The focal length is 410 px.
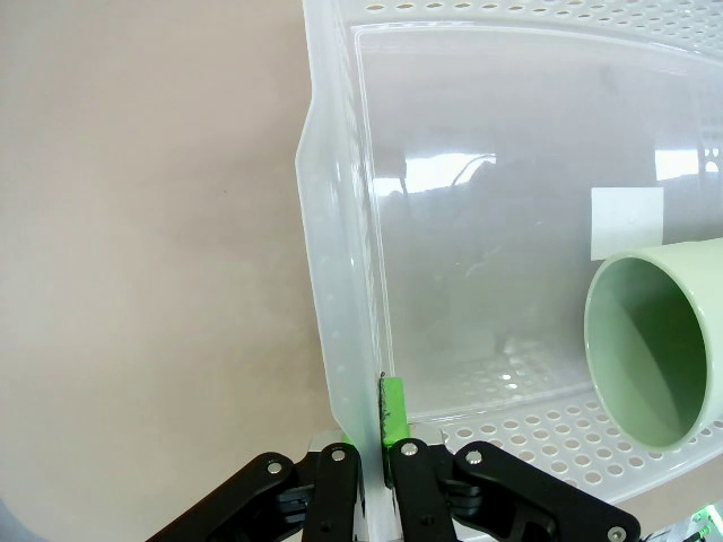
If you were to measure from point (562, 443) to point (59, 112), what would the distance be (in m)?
0.330

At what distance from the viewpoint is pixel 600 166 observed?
17.3 cm

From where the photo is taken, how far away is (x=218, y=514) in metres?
0.075

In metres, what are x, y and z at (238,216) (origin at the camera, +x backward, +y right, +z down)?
(-0.192, -0.059, -0.030)

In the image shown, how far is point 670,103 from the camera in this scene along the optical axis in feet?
0.526

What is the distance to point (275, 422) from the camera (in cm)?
22.1

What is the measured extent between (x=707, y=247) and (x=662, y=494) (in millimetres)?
225

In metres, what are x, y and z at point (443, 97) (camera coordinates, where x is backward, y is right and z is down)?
(-0.169, 0.037, -0.080)

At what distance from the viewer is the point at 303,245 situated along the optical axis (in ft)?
0.640

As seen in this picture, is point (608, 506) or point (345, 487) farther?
point (345, 487)

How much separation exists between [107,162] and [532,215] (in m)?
0.223

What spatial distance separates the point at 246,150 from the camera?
0.605ft

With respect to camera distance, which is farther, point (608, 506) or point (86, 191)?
point (86, 191)

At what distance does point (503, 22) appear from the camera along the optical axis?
15.8 cm

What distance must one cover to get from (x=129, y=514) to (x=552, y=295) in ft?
1.140

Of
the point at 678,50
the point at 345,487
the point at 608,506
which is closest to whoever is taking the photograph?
the point at 608,506

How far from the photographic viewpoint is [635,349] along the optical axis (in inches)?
6.83

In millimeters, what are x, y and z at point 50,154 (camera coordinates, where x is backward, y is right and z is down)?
(-188, -187, -74)

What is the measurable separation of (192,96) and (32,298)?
176mm

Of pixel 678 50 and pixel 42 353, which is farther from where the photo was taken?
pixel 42 353

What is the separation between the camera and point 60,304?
21.2cm

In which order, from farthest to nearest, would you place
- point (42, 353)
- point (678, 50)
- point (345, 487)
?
point (42, 353), point (678, 50), point (345, 487)

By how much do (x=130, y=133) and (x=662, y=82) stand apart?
0.286 meters
